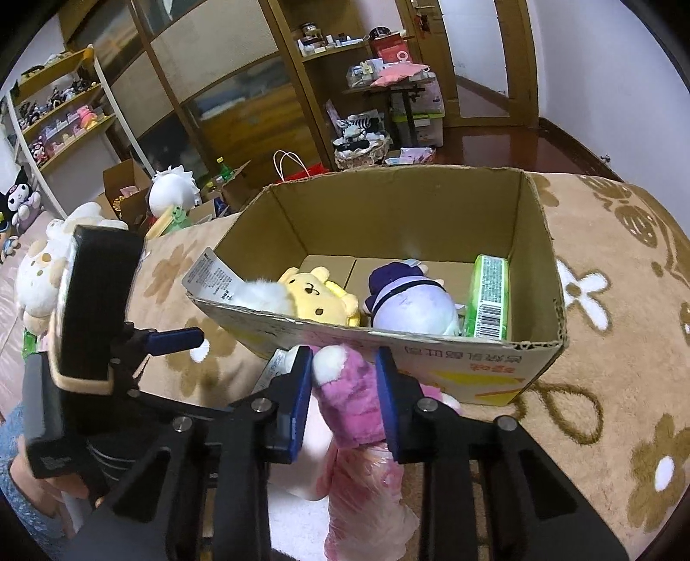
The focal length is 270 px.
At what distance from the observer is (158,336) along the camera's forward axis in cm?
16.7

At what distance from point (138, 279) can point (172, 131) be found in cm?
133.7

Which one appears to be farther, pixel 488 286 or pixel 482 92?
pixel 482 92

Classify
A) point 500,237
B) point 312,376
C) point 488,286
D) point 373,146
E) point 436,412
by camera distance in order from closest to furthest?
1. point 436,412
2. point 312,376
3. point 488,286
4. point 500,237
5. point 373,146

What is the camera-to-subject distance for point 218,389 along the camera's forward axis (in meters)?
0.247

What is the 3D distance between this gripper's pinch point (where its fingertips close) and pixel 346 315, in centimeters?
9.2

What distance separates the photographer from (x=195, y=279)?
18.8cm

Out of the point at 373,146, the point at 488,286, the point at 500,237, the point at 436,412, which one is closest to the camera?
the point at 436,412

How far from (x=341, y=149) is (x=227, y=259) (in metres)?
1.112

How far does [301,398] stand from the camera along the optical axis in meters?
0.086

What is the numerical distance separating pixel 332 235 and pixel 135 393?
23.8 cm

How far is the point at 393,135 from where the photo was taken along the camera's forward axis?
1.299m

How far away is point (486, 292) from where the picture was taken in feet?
0.532

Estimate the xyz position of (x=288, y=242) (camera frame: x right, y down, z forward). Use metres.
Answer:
(-0.063, -0.050, 0.294)

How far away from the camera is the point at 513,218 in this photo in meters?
0.186

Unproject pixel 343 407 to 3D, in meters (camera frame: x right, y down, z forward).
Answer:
(0.000, 0.054, 0.111)

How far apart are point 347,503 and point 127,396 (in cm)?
13.5

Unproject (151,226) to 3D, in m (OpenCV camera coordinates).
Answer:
(-0.870, -0.272, 0.949)

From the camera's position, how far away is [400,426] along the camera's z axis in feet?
0.234

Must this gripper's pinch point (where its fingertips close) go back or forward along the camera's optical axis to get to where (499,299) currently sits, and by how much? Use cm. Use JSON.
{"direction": "forward", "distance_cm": 2.7}

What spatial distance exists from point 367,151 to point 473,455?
3.981 feet

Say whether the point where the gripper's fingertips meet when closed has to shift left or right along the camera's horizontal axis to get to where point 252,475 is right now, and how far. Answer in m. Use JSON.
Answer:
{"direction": "left", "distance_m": 0.023}

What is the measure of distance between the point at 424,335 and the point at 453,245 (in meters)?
0.162

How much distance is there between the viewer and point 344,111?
4.056ft

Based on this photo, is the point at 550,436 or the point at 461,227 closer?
the point at 550,436

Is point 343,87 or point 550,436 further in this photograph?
point 343,87

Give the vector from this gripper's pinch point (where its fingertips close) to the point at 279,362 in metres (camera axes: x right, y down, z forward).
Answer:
(-0.047, 0.018, 0.052)
